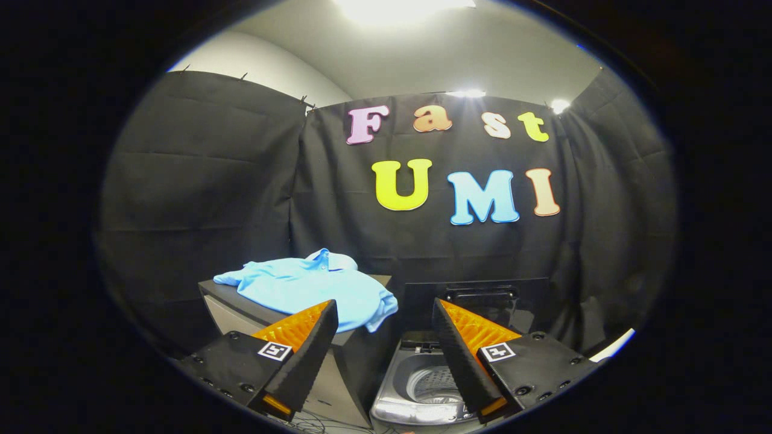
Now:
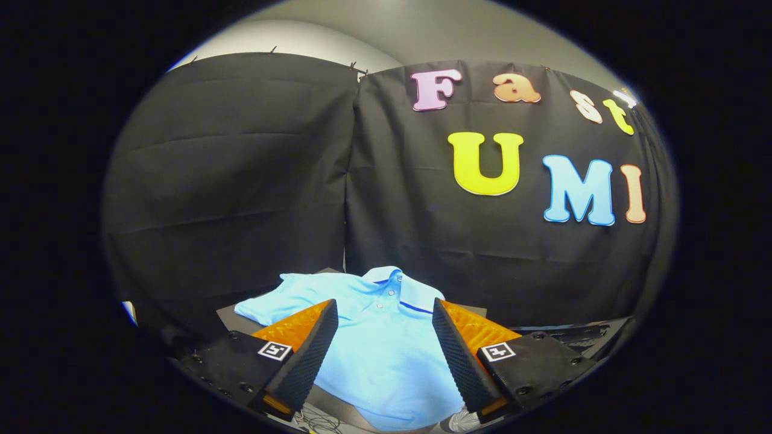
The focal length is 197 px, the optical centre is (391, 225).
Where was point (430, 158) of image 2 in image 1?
[358, 183]
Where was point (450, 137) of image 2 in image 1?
[373, 166]
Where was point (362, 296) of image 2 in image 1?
[303, 272]
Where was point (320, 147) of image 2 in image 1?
[270, 174]
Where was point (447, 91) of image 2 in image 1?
[375, 126]
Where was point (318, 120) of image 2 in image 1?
[270, 151]
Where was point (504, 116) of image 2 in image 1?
[418, 144]
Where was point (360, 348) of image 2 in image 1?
[302, 287]
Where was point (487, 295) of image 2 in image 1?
[413, 290]
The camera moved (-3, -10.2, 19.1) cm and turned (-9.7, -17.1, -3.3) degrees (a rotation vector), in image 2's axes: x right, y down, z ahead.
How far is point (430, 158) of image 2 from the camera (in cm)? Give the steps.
Match in image 1: (358, 183)
Lens distortion: too large to triangulate
Estimated depth ≈ 80.7 cm
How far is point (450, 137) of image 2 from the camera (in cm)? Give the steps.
Match in image 1: (373, 166)
Lens distortion: too large to triangulate
Estimated depth ≈ 77.0 cm
